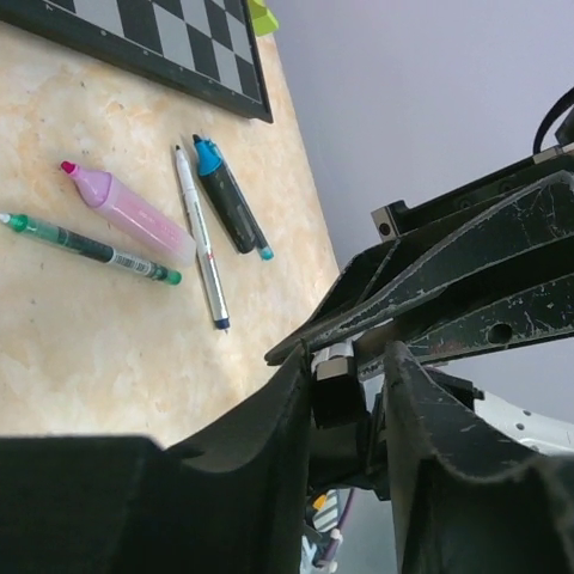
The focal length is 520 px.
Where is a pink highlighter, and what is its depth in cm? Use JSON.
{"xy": [113, 200], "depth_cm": 27.8}
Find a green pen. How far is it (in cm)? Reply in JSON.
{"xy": [38, 230], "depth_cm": 23.7}
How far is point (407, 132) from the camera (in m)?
0.647
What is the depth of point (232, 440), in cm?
8.0
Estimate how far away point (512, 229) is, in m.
0.181
